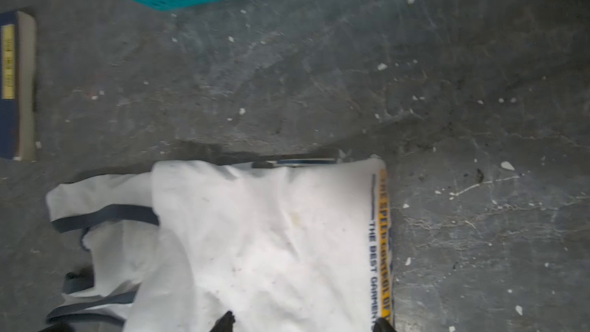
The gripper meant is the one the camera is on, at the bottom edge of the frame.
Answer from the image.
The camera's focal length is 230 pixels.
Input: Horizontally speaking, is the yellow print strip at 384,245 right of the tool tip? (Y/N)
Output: Y
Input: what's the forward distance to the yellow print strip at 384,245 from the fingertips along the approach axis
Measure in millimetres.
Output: 91
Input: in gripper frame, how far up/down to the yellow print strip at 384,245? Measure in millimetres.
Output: down by 32
